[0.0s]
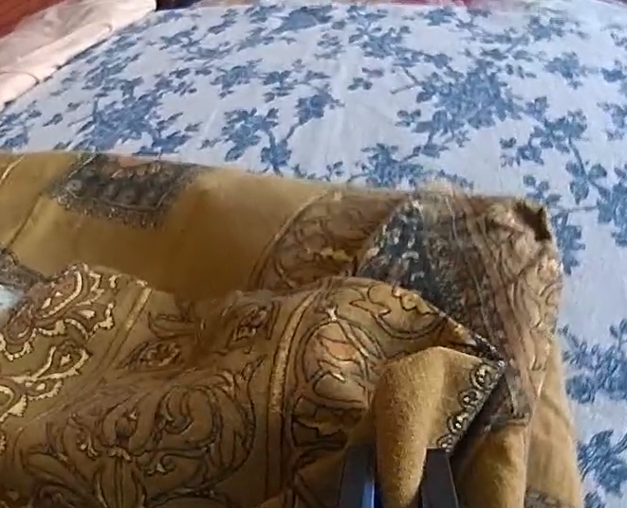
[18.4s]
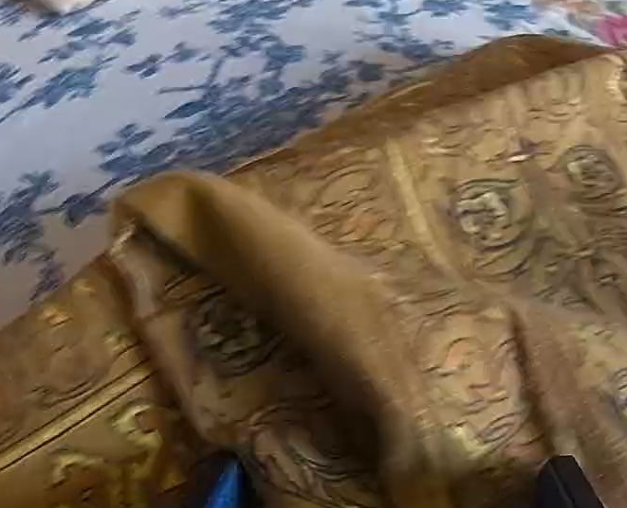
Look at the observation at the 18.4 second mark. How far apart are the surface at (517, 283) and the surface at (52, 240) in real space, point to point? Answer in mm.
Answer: 141mm
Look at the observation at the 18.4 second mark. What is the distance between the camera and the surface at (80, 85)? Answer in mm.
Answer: 234mm
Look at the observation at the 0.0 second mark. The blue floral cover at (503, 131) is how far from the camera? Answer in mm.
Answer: 298mm
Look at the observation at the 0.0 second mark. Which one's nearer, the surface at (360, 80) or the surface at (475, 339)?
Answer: the surface at (475, 339)
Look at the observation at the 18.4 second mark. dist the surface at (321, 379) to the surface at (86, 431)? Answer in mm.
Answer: 52mm
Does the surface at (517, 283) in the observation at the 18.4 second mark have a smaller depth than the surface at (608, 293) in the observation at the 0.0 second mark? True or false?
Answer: true
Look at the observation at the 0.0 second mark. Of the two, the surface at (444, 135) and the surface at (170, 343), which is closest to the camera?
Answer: the surface at (170, 343)
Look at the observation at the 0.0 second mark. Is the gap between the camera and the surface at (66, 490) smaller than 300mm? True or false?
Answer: true
